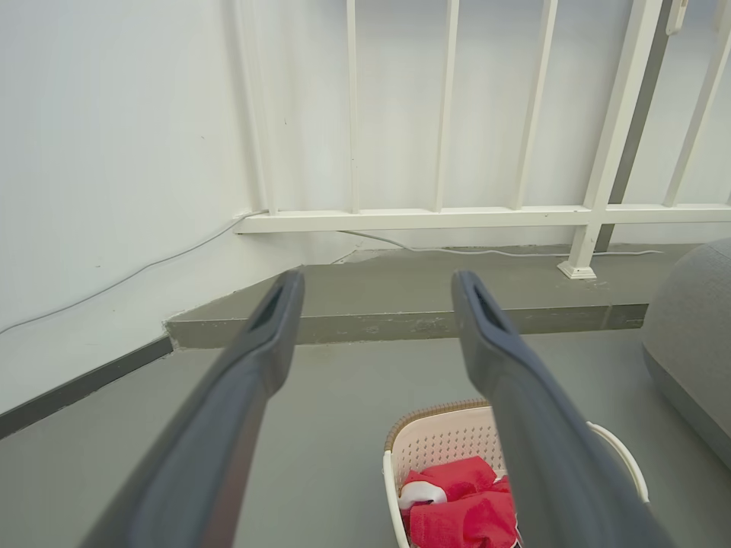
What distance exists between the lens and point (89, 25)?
0.541m

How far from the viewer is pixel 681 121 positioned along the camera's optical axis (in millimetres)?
985

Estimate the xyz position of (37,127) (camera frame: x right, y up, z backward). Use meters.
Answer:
(-0.510, 0.228, -0.544)

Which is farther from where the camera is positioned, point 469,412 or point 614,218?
point 614,218

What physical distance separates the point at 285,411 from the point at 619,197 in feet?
3.636

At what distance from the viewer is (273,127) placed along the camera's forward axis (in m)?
0.846

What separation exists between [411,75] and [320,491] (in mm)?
965

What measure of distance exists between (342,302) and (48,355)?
23.15 inches

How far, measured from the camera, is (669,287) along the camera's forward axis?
2.083 feet

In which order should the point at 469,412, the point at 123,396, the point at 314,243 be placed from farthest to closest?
the point at 314,243
the point at 123,396
the point at 469,412

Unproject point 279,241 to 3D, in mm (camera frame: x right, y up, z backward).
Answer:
(-226, 87, -979)

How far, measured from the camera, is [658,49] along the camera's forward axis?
89.4cm

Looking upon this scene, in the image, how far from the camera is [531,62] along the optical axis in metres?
0.945

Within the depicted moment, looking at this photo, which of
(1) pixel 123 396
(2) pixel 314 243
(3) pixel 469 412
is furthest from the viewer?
(2) pixel 314 243

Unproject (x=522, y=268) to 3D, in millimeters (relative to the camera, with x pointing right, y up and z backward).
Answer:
(442, 17, -1036)

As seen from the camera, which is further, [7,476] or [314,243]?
[314,243]

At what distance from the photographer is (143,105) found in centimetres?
63.8

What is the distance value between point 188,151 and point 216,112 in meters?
0.100

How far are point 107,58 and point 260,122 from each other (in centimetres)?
28.4

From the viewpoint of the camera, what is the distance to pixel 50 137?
56.0 cm

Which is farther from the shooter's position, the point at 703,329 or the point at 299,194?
the point at 299,194

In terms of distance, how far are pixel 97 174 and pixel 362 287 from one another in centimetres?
60.5

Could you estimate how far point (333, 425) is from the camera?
67.9 centimetres
